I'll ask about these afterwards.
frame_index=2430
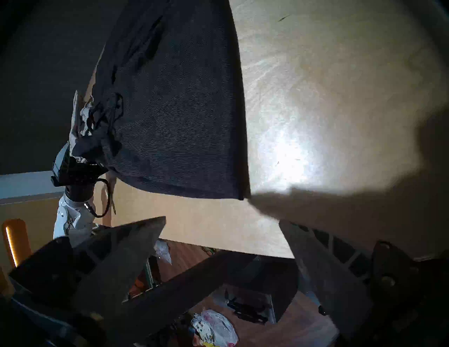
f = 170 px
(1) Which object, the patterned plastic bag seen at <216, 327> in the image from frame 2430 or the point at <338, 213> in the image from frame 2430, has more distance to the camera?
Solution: The patterned plastic bag seen at <216, 327> in the image from frame 2430.
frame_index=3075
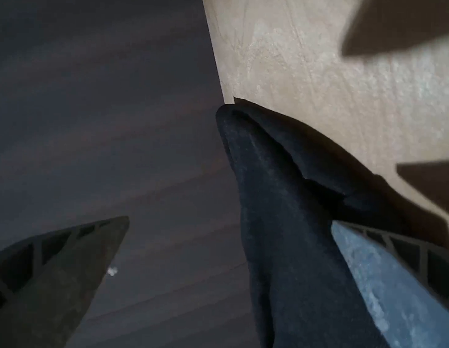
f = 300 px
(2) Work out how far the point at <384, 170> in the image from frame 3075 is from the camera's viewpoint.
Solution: 133 millimeters.
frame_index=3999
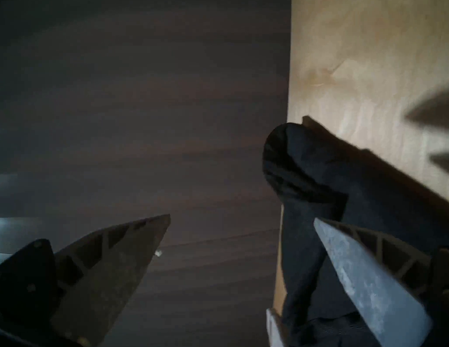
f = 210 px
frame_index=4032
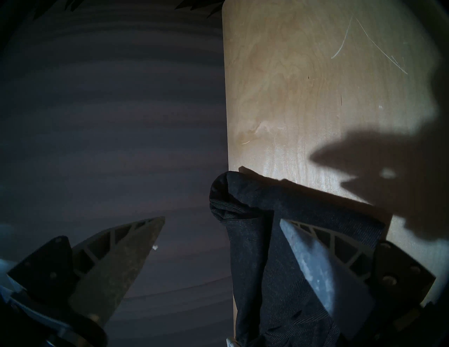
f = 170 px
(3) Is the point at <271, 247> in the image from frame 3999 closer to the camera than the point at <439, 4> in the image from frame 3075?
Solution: Nope.
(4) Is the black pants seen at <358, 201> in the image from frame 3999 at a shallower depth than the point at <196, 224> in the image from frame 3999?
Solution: Yep.
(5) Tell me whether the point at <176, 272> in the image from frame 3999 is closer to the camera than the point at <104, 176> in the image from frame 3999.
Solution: Nope.
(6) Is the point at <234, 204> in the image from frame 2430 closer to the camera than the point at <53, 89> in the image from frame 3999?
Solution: Yep.
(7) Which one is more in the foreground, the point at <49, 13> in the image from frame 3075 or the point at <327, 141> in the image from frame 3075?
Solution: The point at <327, 141> in the image from frame 3075.
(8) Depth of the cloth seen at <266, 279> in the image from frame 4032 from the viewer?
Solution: 192 millimeters.
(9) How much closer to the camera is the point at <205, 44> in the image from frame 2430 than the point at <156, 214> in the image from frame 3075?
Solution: 870 millimeters.
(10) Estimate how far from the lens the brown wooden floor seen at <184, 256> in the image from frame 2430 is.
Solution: 1548 millimeters.
